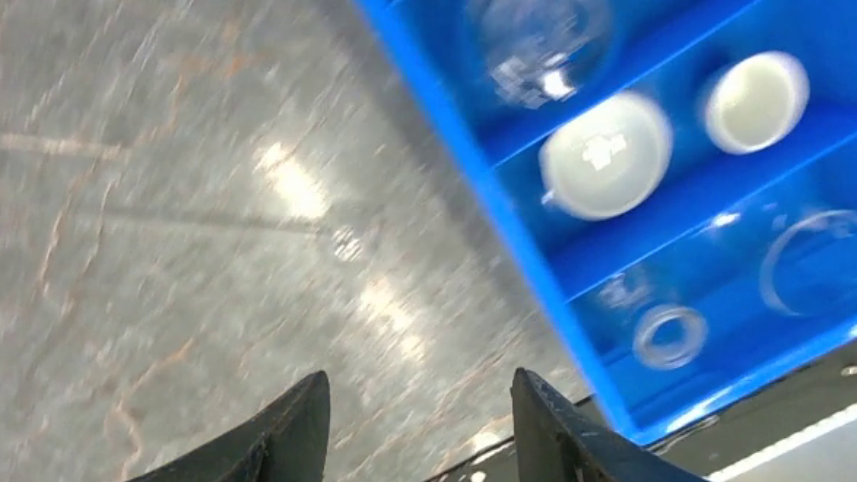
### Direction in the image for moving the small white dish near column 755, row 98 to the blue tray near column 689, row 16? Answer up or down.
Up

### Is the small white dish near column 755, row 98 placed to the right of the hand? Return a boolean.
True

### Can you tell me which way the gripper should slide sideways to avoid the blue tray near column 689, row 16?
Left

